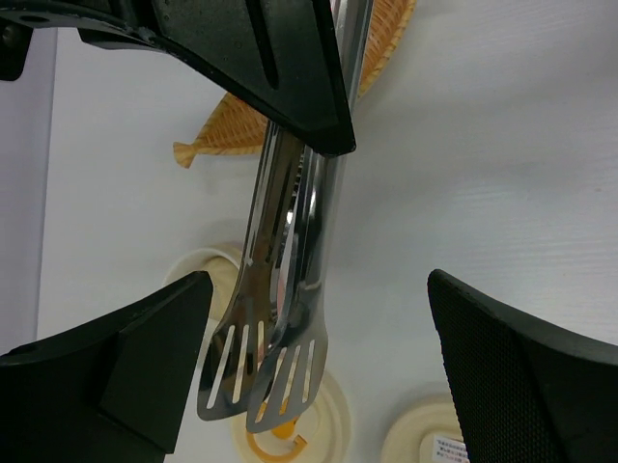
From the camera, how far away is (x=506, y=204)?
29.0cm

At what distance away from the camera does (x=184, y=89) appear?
1.442 ft

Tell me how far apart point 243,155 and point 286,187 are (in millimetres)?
258

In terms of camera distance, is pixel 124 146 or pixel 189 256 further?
pixel 124 146

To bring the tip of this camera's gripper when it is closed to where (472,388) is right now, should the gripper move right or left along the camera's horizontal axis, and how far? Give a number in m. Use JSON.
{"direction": "right", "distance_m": 0.044}

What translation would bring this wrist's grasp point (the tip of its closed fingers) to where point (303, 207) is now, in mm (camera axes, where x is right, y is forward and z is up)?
(-5, 4, 29)

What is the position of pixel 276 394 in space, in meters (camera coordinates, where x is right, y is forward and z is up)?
(-0.017, 0.174, -0.075)

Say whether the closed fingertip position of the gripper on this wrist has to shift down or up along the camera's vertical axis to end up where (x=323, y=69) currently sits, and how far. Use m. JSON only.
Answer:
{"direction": "up", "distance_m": 0.074}

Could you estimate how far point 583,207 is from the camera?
0.269 m

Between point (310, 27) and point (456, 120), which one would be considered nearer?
point (310, 27)

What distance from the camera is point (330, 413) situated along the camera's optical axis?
0.318 metres

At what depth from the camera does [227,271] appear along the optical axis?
0.338m

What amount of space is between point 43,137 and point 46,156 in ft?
0.097

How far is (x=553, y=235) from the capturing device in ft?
0.902

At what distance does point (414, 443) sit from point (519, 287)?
0.143 metres

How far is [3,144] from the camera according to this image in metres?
0.509

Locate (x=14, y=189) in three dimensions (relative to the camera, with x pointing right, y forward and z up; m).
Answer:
(-0.417, 0.518, 0.059)

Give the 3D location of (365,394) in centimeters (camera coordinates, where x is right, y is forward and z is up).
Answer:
(4.4, 32.0, -13.8)

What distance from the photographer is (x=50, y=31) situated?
0.563 meters

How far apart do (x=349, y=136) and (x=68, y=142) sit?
536mm

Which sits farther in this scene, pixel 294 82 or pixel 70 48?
pixel 70 48

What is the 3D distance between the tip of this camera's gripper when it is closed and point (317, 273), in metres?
0.013

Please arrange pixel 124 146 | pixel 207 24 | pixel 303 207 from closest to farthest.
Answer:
pixel 207 24 → pixel 303 207 → pixel 124 146

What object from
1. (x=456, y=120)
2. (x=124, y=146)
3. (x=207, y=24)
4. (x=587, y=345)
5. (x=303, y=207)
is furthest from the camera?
(x=124, y=146)

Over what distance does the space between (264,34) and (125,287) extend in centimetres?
41.0

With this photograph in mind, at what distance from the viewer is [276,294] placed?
6.61 inches

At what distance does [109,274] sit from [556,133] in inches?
19.23
